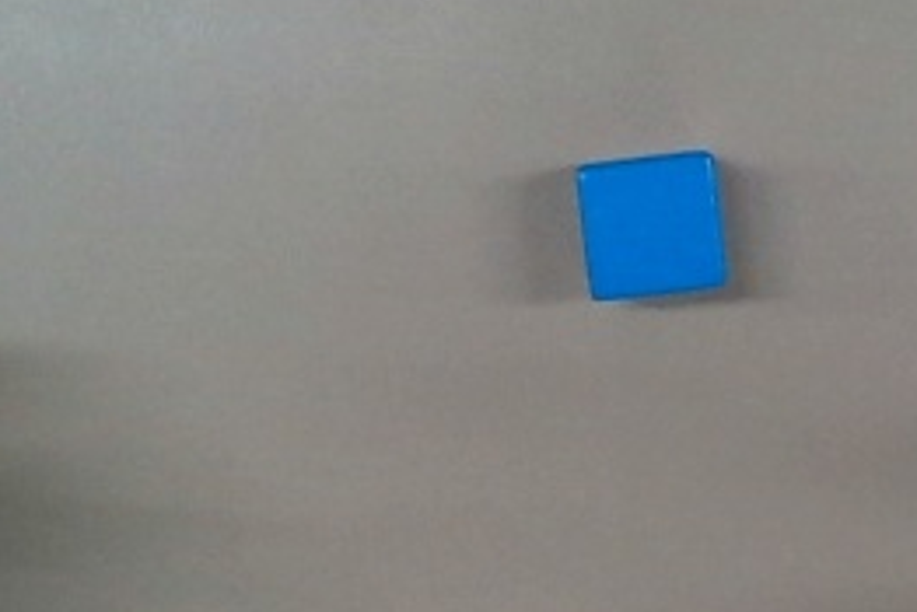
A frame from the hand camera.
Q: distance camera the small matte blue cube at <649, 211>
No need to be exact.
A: Somewhere near 49 cm.
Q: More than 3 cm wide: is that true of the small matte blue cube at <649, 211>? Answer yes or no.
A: yes
